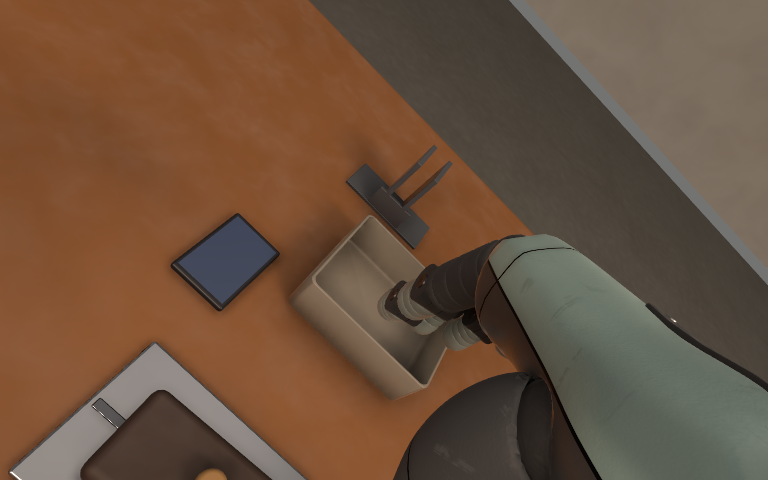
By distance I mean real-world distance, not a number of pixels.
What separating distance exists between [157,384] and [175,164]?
0.216 metres

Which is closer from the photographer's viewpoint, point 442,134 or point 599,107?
point 442,134

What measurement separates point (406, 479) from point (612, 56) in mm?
4670

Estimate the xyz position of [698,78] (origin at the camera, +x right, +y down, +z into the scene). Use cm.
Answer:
(248.7, -127.7, 389.6)

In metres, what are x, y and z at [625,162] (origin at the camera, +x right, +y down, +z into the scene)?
(1.802, -0.578, 3.676)

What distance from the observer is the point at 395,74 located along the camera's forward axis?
7.958 feet

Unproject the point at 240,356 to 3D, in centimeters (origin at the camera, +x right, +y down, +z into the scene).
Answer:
(-12.5, 10.1, 42.9)

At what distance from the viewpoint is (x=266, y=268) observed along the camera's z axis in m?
0.486

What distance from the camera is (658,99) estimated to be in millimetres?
4101

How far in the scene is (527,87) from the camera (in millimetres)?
3292

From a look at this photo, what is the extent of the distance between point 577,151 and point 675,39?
149.1 cm

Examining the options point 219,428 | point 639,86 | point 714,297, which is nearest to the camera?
point 219,428

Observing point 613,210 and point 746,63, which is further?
point 746,63

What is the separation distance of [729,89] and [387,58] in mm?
3031

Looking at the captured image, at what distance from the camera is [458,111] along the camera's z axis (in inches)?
102.67

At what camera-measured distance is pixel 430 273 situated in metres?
0.180

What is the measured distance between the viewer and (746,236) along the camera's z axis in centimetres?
438.3

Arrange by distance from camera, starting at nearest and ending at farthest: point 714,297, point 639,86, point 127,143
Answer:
point 127,143
point 714,297
point 639,86

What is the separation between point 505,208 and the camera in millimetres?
790

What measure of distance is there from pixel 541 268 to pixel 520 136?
2936 mm

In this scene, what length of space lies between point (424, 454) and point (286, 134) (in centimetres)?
53.1

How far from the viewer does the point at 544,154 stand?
295.4cm
